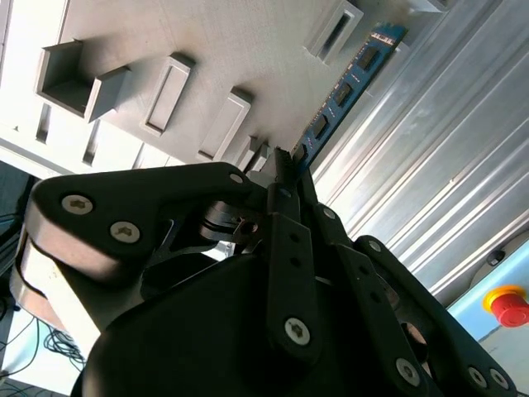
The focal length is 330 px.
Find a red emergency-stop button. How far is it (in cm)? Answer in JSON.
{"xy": [506, 302], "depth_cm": 28.1}
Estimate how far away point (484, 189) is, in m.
0.28
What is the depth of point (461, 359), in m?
0.08
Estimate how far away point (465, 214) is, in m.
0.29
